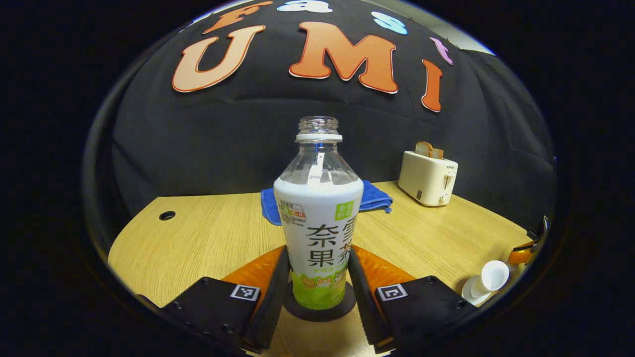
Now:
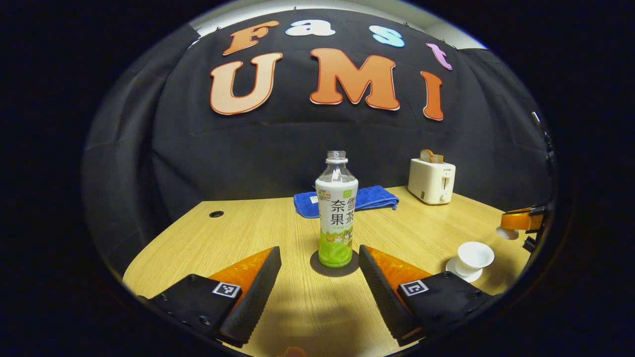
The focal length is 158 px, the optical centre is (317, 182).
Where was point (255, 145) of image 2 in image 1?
[215, 127]
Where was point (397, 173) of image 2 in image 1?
[387, 166]
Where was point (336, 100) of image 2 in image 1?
[322, 75]
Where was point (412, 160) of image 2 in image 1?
[405, 153]
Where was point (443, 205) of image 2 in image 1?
[441, 207]
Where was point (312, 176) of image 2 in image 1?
[284, 167]
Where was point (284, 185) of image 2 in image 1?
[249, 177]
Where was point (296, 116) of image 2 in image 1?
[268, 91]
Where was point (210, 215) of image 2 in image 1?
[160, 217]
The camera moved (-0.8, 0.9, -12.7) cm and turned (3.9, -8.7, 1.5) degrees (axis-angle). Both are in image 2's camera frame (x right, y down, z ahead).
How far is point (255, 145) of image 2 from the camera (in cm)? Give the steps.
Match in image 1: (215, 127)
Lens distortion: too large to triangulate
Depth by eye: about 52.3 cm
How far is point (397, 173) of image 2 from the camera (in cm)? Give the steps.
Match in image 1: (387, 166)
Lens distortion: too large to triangulate
Depth by eye: about 64.1 cm
